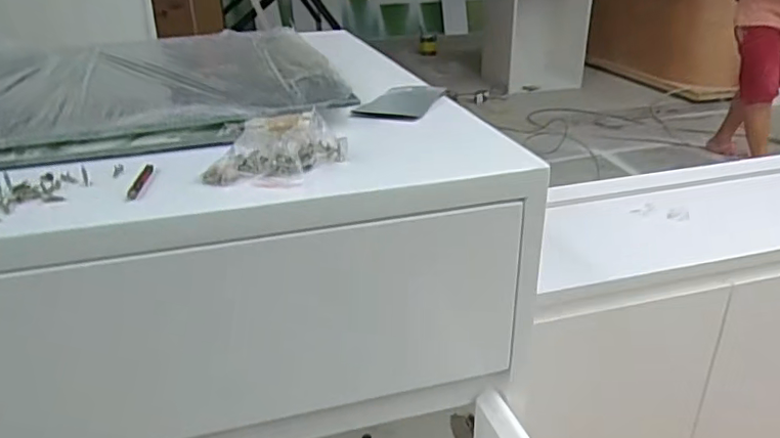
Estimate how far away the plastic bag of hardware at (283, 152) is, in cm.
48.3
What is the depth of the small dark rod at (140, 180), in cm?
43.9
